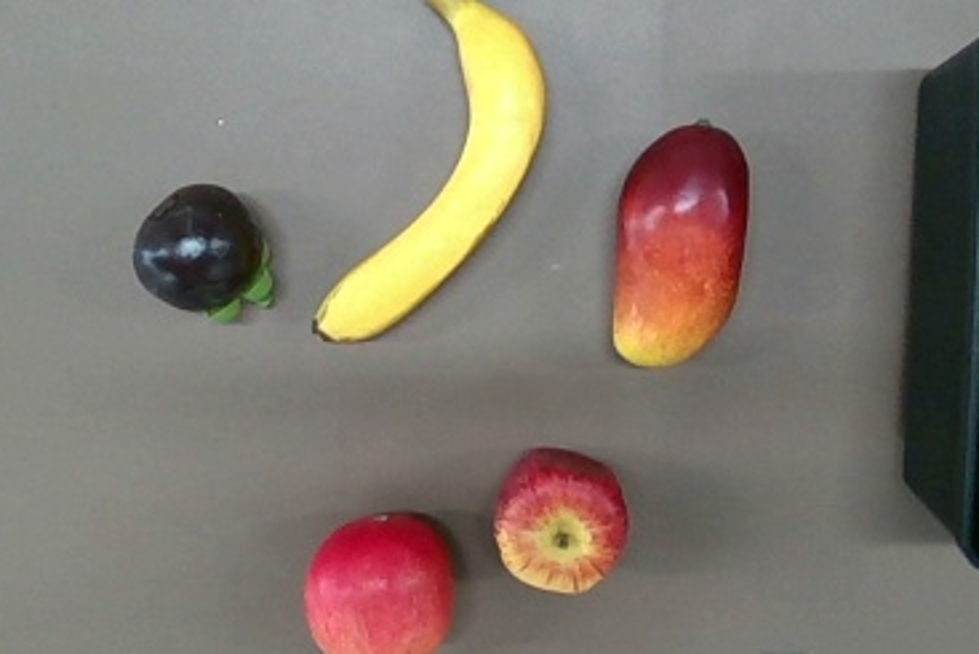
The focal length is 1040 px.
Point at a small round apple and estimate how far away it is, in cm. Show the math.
Pixel: (561, 521)
Edges: (560, 449), (560, 591)
Size in pixels = 591 − 449 = 142 px
Physical size ≈ 6.9 cm
Distance from the camera = focal length × physical size ÷ size in pixels = 1040 × 6.9 ÷ 142 = 50.5 cm
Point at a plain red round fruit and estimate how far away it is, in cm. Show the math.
Pixel: (377, 580)
Edges: (305, 599), (452, 599)
Size in pixels = 452 − 305 = 147 px
Physical size ≈ 7.2 cm
Distance from the camera = focal length × physical size ÷ size in pixels = 1040 × 7.2 ÷ 147 = 50.9 cm
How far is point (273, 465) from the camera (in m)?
0.556
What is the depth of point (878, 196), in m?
0.534
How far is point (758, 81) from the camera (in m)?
0.525
